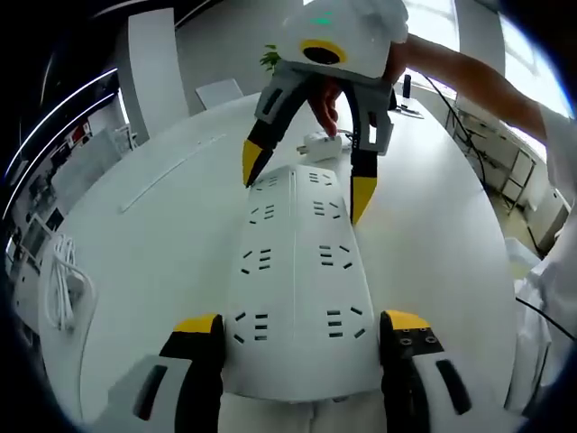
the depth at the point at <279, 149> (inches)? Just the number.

12.0

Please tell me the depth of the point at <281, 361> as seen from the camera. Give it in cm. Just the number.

7.3

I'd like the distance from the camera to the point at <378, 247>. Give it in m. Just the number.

0.157

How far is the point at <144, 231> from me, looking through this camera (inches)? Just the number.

7.6

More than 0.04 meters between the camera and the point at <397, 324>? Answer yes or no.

yes

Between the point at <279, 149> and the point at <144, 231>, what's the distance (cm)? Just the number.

24.8

